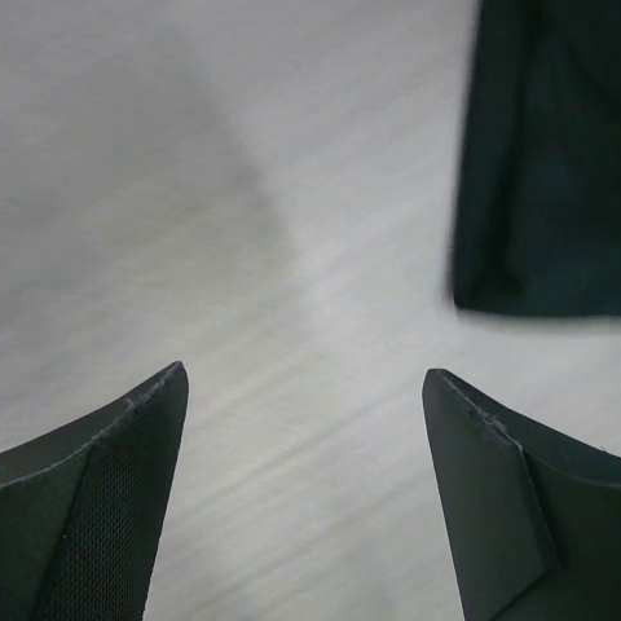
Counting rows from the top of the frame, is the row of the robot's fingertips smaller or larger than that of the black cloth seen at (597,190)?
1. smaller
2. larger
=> 2
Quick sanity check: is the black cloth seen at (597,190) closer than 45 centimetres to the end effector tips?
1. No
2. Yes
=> 2
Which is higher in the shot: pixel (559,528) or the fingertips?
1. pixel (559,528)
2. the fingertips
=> 2
